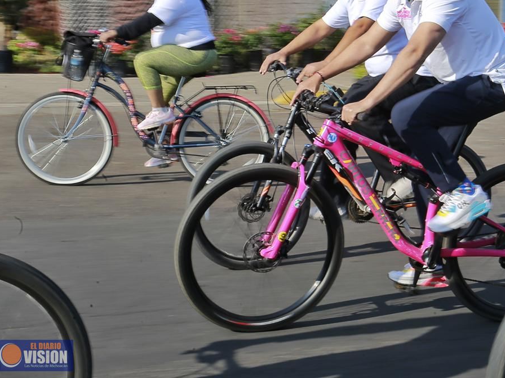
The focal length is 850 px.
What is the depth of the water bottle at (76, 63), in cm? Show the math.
Endpoints: (77, 49), (78, 81)
Physical size ≈ 25.1 cm
Size in the image = √((78 − 77)² + (81 − 49)²) = 32 px
Distance = focal length × physical size / size in the image = 850 × 25.1 / 32 = 666.7 cm
